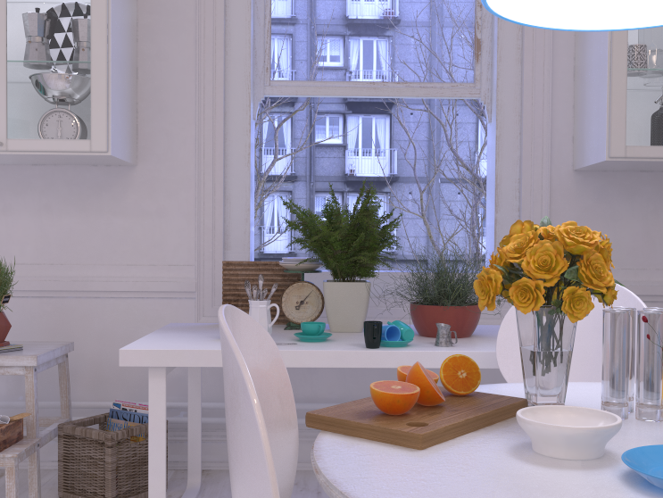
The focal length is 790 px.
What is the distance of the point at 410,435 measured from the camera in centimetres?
114

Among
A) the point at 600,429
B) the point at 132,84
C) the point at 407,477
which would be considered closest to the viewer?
the point at 407,477

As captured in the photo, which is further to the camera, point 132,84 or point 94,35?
point 132,84

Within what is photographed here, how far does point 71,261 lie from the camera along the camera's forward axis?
3.26 meters

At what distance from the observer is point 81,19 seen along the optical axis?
113 inches

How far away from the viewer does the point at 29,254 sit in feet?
10.7

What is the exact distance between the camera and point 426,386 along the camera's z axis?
1289mm

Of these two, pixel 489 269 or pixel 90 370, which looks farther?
pixel 90 370

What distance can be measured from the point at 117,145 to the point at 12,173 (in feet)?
1.95

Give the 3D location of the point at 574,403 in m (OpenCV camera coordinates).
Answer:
(0.45, 0.29, 1.47)

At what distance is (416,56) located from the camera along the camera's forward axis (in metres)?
3.41

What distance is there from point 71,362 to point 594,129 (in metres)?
2.28

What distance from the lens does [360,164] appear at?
6607 mm

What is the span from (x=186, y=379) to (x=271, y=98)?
12.4 feet

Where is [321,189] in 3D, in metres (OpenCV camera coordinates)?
(-0.08, -0.49, 6.61)

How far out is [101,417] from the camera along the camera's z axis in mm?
2967

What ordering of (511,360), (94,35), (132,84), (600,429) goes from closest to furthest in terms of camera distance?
1. (600,429)
2. (511,360)
3. (94,35)
4. (132,84)

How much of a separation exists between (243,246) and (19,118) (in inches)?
38.7

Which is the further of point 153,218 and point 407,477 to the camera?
point 153,218

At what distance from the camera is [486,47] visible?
3396 millimetres

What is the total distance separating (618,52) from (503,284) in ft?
6.04

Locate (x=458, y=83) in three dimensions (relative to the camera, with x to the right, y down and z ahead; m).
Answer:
(0.54, -0.71, 3.40)

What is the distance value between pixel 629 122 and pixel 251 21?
5.09 ft
